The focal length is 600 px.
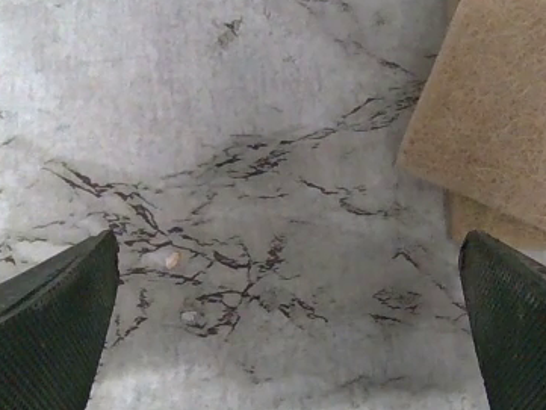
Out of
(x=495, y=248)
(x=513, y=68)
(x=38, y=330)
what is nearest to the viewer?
(x=38, y=330)

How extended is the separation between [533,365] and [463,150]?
0.265 ft

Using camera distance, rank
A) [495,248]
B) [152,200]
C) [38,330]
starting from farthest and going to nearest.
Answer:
[152,200], [495,248], [38,330]

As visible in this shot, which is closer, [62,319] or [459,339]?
[62,319]

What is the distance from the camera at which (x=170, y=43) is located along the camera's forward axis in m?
0.20

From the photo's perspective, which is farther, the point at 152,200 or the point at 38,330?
the point at 152,200

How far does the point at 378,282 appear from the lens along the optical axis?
18.0cm

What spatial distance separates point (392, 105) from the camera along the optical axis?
0.19 metres

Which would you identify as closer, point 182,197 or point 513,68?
point 513,68

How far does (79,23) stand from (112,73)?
0.02m

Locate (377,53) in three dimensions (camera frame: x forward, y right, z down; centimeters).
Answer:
(19.7, 3.5, -5.1)

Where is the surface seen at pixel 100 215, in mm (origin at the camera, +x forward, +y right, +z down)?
(185, -53, 3)

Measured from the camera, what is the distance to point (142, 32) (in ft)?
0.65

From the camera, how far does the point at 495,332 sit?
0.12m

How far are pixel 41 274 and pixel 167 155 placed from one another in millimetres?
81

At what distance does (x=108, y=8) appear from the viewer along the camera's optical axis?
0.20 meters

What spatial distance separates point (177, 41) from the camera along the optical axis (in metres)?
0.20

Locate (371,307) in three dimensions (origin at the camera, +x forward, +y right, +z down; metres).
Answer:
(0.179, 0.030, 0.031)

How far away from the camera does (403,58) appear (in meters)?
0.20

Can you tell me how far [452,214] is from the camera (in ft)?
0.60

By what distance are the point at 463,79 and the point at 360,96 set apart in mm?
36

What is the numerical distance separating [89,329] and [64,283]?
19 mm

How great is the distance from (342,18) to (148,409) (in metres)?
0.14
